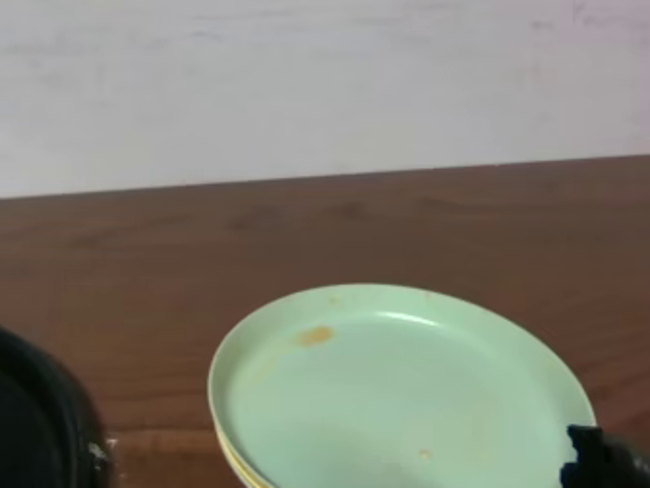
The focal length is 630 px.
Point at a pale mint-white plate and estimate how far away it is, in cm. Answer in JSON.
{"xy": [395, 403], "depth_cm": 33.5}
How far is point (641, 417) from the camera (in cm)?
32.4
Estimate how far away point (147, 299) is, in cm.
45.1
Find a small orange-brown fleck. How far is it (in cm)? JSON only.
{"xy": [314, 335], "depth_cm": 38.0}
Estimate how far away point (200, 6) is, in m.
0.541
